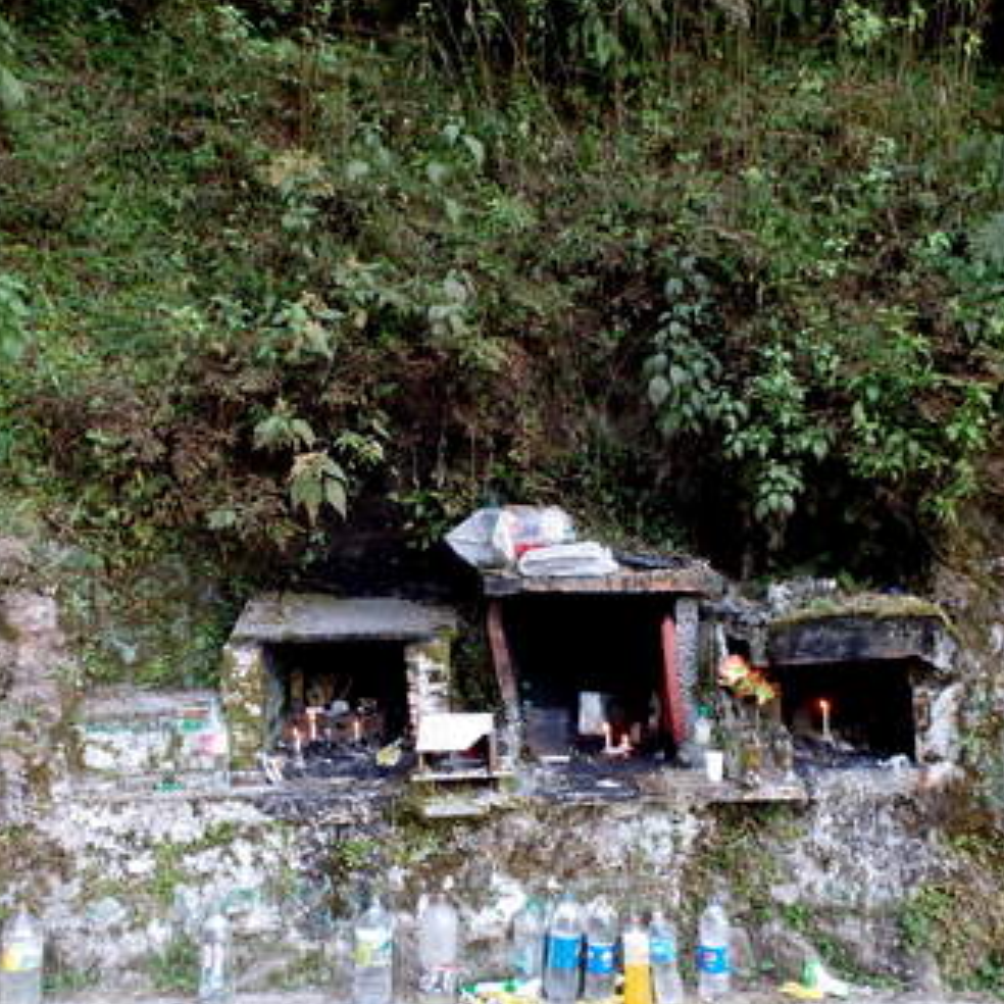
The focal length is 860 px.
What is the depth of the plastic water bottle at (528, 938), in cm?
386.5
